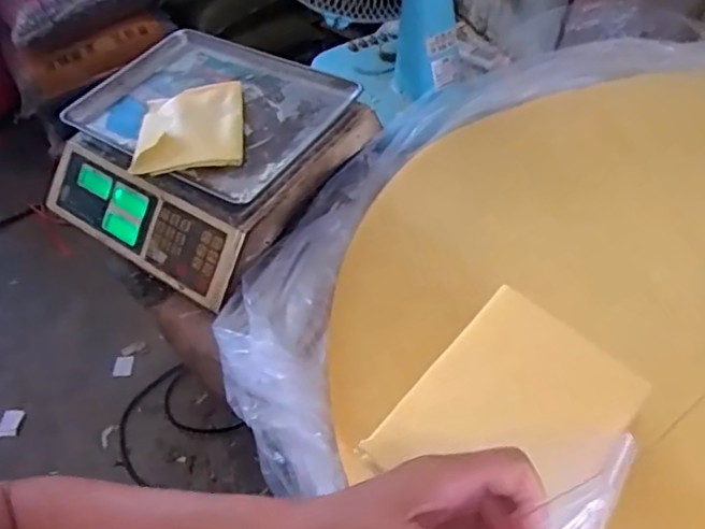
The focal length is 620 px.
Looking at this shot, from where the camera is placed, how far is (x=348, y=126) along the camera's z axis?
76.1cm

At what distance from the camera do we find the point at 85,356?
1269 mm

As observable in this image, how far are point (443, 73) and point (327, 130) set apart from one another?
0.665 feet

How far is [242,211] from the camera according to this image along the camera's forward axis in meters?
0.685

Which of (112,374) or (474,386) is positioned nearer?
(474,386)

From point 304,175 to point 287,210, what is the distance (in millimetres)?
48

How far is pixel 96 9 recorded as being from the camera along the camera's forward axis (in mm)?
1571

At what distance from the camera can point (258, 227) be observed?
0.695 m

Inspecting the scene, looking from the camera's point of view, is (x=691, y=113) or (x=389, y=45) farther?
(x=389, y=45)

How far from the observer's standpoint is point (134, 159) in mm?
718

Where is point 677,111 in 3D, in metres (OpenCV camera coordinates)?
(0.421, -0.198, 0.801)

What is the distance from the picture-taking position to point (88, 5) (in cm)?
155.4

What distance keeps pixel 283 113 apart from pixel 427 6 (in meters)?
0.256

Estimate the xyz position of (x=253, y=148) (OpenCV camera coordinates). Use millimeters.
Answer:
(-119, -138, 738)

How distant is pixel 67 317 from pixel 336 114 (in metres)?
0.974

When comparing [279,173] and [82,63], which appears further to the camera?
[82,63]

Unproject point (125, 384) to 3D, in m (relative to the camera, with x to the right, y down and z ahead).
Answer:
(-0.451, 0.238, 1.226)

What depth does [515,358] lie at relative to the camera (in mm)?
542

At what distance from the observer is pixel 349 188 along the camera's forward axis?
0.812 metres

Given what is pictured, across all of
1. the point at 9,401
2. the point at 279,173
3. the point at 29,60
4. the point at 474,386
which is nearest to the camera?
the point at 474,386

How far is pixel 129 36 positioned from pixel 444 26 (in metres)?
1.101

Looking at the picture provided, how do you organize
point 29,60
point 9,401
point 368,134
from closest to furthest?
point 368,134 → point 9,401 → point 29,60

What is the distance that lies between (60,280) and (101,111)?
720 millimetres
